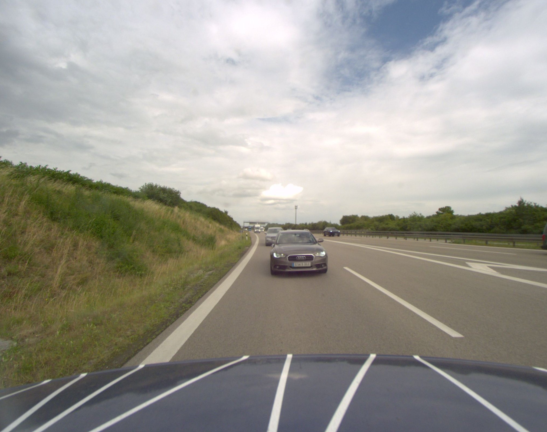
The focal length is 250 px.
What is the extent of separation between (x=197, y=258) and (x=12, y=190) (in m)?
8.63

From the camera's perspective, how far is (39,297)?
640 centimetres

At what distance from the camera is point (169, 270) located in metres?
11.6

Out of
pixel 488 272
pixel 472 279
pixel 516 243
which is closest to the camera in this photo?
pixel 472 279

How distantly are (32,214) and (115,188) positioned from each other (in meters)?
22.9

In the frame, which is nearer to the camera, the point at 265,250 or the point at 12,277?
the point at 12,277

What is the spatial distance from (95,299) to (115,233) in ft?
12.8

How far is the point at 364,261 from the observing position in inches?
436

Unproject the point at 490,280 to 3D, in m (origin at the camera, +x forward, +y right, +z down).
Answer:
(6.62, 6.33, 1.88)

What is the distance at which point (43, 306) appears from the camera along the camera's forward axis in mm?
5734

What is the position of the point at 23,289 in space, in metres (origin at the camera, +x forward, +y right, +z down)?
(6.37, -6.06, 1.81)

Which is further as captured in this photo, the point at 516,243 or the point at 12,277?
the point at 516,243

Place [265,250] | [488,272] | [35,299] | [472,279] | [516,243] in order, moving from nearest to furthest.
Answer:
[35,299]
[472,279]
[488,272]
[516,243]
[265,250]

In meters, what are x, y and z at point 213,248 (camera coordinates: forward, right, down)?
(21.66, -5.07, 2.84)

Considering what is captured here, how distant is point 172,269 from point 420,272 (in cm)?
1078

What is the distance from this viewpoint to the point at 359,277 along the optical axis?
766cm

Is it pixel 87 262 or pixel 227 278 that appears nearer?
pixel 227 278

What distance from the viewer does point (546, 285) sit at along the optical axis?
582 centimetres

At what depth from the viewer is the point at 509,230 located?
508 inches

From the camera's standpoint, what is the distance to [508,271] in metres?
7.66

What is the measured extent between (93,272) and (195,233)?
16553 millimetres

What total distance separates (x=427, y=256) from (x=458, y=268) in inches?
135

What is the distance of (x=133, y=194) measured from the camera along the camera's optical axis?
117ft
